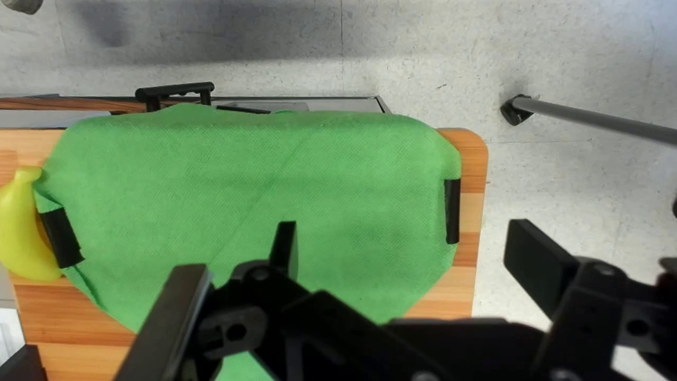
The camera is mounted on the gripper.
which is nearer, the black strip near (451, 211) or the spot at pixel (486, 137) black strip near (451, 211)
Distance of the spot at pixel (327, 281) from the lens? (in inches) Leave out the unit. 13.4
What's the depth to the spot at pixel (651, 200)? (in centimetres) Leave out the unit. 95.7
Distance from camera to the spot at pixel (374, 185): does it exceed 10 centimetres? Yes
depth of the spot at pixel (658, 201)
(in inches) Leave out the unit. 37.7
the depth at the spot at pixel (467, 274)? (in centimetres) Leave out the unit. 33.0
